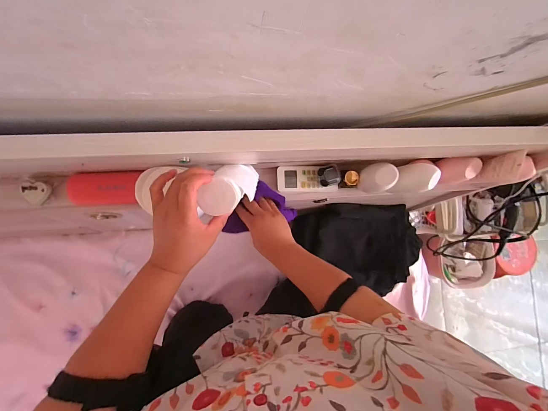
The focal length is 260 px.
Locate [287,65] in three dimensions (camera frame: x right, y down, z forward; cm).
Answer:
(1.4, -14.4, 27.0)

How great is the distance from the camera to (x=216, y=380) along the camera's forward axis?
0.272 metres

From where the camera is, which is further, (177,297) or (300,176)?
(177,297)

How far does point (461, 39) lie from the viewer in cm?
24.7

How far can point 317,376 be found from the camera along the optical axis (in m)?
0.236

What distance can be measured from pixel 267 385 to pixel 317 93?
1.055ft

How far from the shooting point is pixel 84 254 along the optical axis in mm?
771

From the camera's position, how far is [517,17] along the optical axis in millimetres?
229

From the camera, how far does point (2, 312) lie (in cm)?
72.6

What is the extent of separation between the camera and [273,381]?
0.239 meters

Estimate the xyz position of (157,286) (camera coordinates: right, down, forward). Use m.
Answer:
(-0.145, 0.102, 0.328)

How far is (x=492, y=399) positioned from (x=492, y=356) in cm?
201.7

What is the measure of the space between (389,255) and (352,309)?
0.485 metres

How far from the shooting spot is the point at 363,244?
758 mm

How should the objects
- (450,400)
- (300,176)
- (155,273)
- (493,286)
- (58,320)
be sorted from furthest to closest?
(493,286), (58,320), (300,176), (155,273), (450,400)

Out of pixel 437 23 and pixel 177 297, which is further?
pixel 177 297

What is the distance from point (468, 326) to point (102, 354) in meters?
1.901

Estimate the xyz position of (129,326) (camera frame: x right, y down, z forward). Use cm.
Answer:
(-16.6, 13.9, 30.2)

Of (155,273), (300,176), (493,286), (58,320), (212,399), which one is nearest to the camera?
(212,399)

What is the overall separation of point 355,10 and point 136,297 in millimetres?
363

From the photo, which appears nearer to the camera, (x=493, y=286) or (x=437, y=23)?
(x=437, y=23)

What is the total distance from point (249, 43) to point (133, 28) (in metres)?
0.092

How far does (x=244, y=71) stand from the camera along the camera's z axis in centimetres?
27.5
